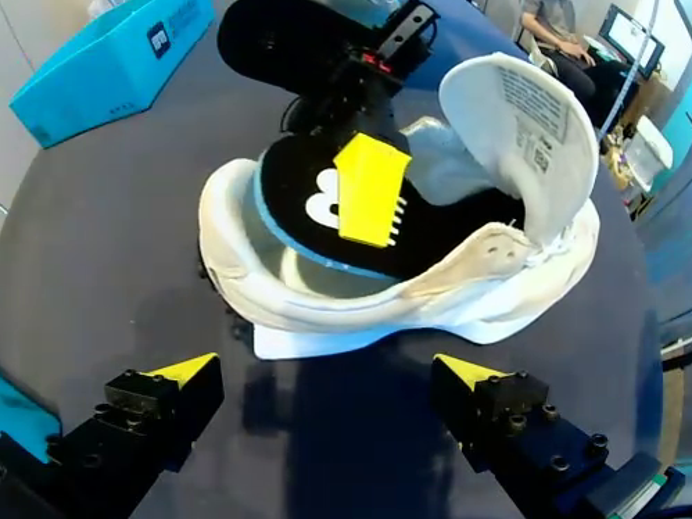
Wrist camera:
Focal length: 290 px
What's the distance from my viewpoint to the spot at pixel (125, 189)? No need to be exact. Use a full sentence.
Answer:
The picture puts the spot at pixel (125, 189) at a depth of 249 mm.
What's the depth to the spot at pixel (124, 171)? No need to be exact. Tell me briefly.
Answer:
The depth of the spot at pixel (124, 171) is 260 mm.
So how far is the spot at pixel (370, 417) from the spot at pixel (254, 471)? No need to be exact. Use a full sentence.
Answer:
The estimated distance from the spot at pixel (254, 471) to the spot at pixel (370, 417) is 89 mm.
